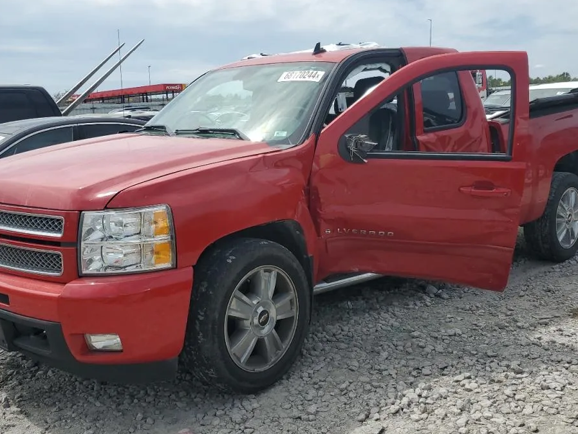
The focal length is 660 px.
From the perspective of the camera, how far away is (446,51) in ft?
16.9

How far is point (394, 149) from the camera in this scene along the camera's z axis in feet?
15.1

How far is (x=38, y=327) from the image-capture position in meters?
3.24

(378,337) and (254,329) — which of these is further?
(378,337)

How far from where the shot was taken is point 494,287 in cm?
435

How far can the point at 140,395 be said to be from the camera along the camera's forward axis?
151 inches

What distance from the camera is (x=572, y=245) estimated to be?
6.44m

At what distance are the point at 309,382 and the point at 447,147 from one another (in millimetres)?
2118

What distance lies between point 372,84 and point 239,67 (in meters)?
1.05

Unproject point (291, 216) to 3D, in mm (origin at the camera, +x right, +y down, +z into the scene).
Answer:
(13, -2, 3878)

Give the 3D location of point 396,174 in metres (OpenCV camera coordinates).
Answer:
(0.67, -0.26, 4.14)

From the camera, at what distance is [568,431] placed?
3257mm

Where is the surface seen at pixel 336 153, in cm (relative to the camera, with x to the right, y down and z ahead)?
(29, -38, 402)

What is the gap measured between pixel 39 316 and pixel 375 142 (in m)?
2.24

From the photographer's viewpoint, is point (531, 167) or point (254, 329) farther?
point (531, 167)

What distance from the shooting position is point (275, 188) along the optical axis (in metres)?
3.77

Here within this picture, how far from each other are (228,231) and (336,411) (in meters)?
1.14

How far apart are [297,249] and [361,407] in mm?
997

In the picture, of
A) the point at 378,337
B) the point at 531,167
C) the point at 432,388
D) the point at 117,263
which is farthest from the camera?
the point at 531,167

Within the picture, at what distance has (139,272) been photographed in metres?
3.20

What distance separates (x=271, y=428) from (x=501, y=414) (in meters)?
1.21

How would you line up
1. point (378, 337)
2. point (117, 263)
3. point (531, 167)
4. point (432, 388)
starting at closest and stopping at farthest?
point (117, 263), point (432, 388), point (378, 337), point (531, 167)

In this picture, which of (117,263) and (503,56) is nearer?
(117,263)
